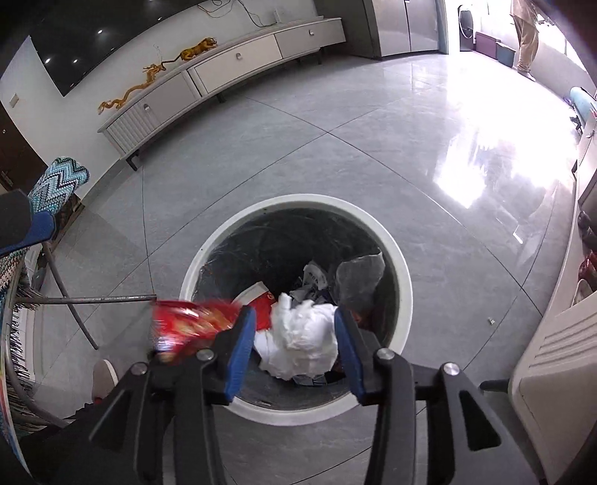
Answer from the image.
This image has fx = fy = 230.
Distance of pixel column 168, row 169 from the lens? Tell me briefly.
About 96.8 cm.
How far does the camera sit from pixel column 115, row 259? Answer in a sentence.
It's roughly 76.5 cm from the lens.
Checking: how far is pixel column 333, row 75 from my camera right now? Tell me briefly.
107.4 cm from the camera.
